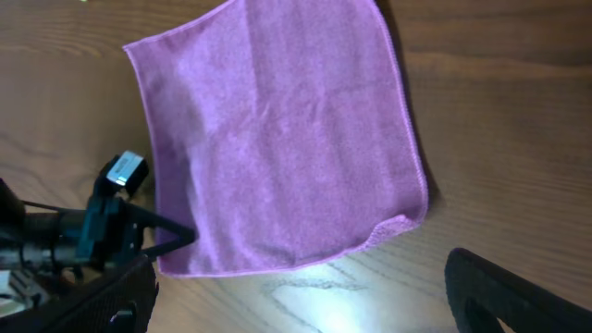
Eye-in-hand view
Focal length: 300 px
Right now, the purple cloth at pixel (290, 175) is 20 centimeters from the gripper tips.
